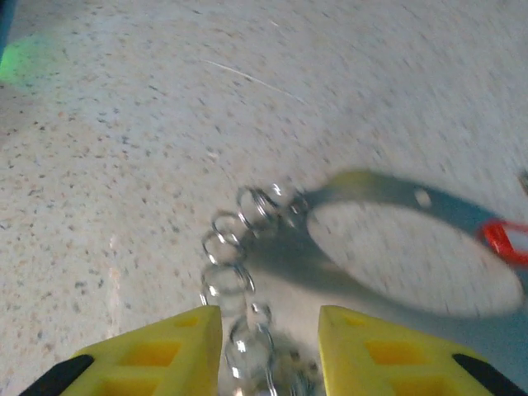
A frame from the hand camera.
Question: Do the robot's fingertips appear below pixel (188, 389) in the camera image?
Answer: No

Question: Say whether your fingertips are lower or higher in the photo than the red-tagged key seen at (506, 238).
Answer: Lower

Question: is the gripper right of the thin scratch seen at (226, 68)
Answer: Yes

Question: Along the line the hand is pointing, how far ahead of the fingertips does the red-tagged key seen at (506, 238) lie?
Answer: About 7.9 centimetres

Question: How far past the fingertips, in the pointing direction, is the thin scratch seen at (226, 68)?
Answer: About 17.1 centimetres

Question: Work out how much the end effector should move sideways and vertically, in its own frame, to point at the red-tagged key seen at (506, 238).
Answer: Right by 12.9 centimetres / down by 2.3 centimetres

